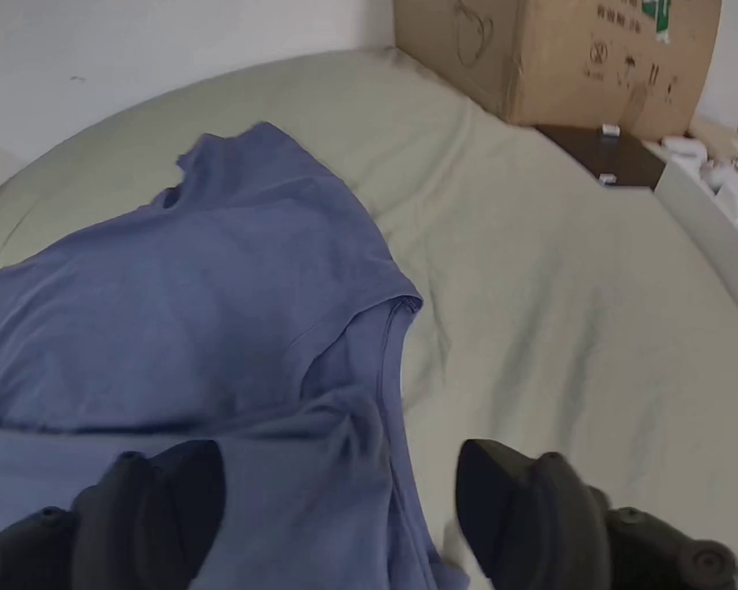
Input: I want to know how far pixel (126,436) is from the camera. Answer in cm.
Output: About 17.8 cm.
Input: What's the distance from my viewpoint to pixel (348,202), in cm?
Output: About 28.5 cm.
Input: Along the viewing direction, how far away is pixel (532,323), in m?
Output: About 0.222 m.
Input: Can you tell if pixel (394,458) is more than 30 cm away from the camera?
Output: No.
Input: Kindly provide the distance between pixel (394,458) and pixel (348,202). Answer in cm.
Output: About 21.2 cm.
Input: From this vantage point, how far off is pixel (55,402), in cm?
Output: About 18.0 cm.
